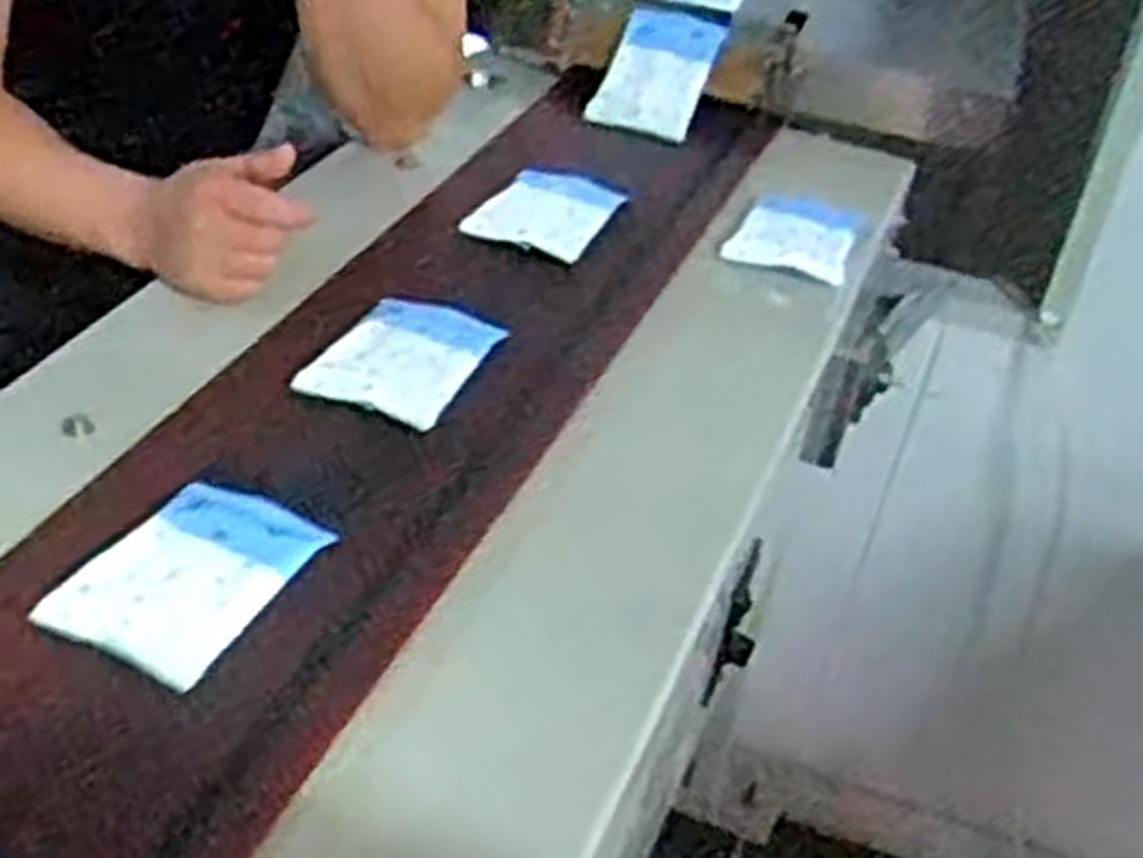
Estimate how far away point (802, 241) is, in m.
1.09
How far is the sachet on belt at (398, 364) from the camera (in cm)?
88.0
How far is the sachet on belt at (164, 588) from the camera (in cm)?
70.6
